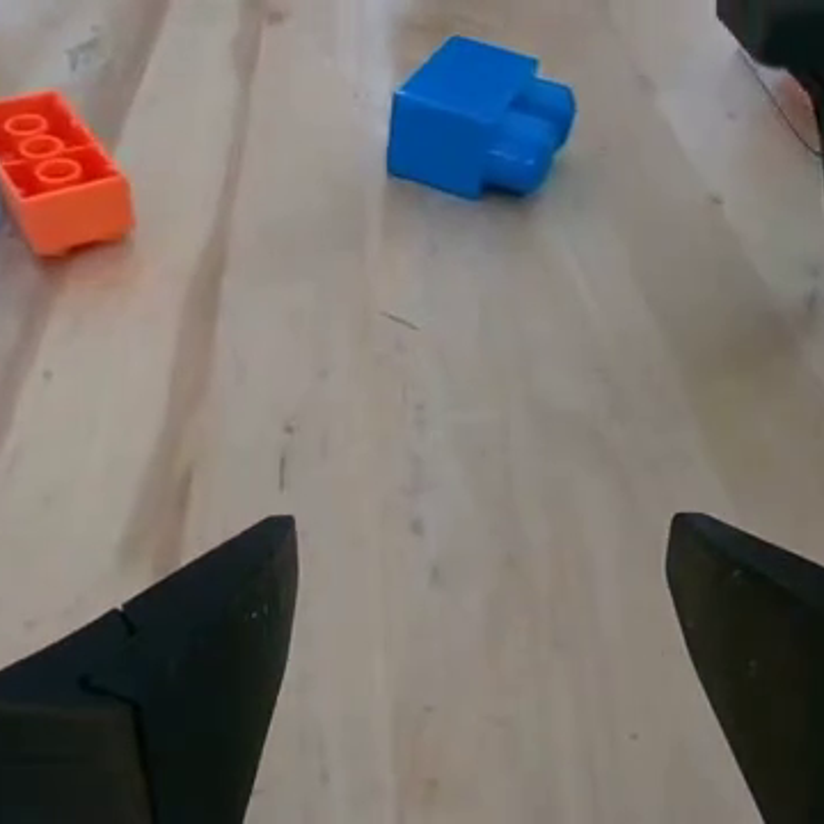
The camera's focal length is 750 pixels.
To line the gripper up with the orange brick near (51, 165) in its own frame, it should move 12.3 centimeters left and 4.9 centimeters up.
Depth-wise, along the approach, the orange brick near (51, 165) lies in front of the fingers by 14.9 centimeters.
